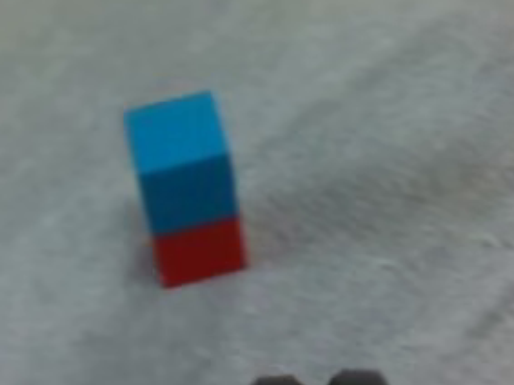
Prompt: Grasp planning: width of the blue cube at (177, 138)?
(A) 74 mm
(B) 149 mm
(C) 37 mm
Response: C

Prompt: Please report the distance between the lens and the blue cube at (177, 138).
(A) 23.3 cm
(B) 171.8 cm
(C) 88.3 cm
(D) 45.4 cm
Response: D

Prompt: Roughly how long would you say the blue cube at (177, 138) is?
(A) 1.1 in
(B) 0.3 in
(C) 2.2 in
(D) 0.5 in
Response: C

